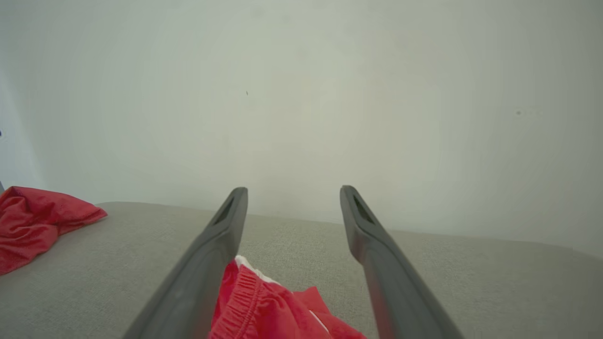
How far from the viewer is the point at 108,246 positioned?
35.3cm

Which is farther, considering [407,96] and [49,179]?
[49,179]

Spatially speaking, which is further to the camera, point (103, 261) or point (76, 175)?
point (76, 175)

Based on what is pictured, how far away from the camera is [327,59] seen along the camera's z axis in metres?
0.484

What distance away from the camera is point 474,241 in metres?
0.374

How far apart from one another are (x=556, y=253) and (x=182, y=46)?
0.840 metres

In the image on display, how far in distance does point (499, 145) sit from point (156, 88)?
2.663 ft

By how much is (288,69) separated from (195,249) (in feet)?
1.638

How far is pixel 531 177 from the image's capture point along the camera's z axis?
0.442 metres

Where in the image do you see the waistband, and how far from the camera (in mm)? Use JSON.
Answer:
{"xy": [254, 301], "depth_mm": 150}

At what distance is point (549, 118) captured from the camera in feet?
1.345

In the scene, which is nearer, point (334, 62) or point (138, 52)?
point (334, 62)

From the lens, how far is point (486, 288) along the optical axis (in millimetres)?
267

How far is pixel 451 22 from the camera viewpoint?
0.414m

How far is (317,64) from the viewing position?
1.611 feet

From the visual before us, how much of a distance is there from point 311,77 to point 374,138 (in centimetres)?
19.1

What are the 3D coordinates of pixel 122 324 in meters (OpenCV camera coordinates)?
(-0.181, 0.159, 0.226)

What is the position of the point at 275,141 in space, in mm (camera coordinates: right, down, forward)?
(-60, -66, 562)
